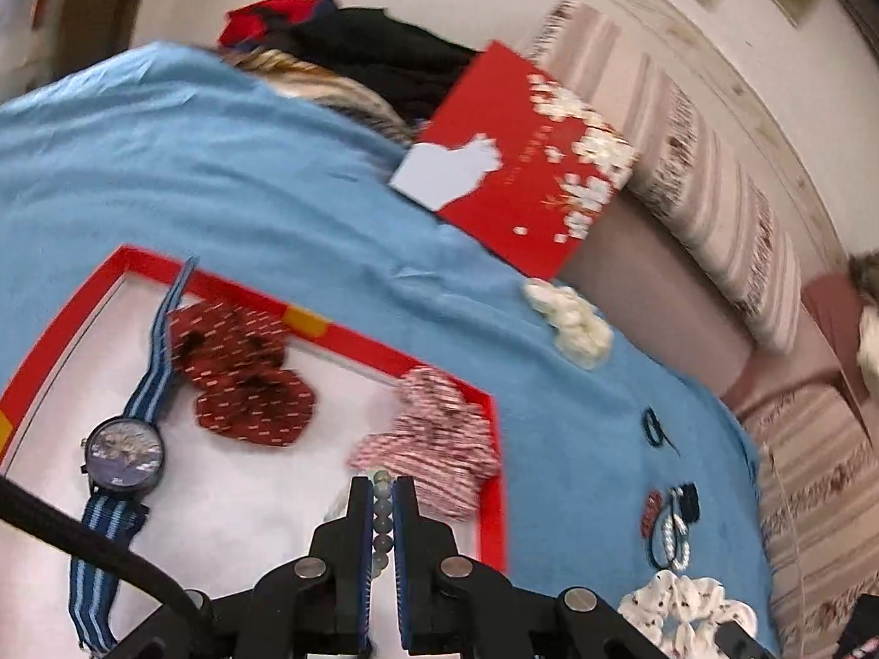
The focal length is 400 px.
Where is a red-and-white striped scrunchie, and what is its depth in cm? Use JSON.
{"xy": [432, 438], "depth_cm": 22.3}
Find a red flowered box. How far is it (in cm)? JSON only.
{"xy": [523, 166], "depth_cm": 39.6}
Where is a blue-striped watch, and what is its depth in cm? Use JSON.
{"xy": [125, 454], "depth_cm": 14.7}
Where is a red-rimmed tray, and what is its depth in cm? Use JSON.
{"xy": [492, 524], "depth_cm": 21.6}
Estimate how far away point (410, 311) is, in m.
0.317
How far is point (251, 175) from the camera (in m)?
0.320
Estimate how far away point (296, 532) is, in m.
0.180
